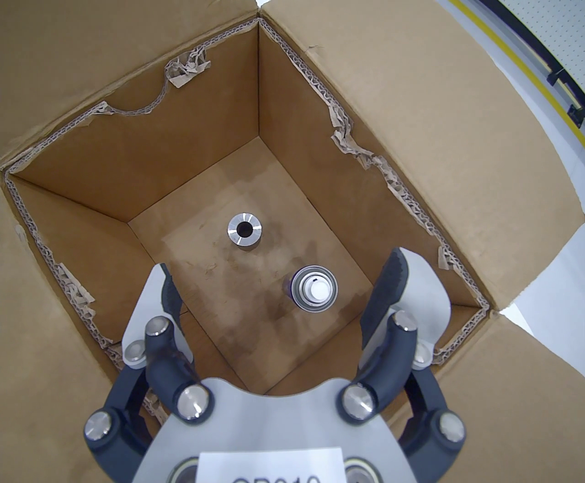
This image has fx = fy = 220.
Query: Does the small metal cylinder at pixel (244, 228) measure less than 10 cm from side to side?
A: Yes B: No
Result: A
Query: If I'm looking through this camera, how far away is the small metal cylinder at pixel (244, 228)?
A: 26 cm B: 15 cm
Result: A
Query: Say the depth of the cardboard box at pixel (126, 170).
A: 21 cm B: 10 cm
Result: A
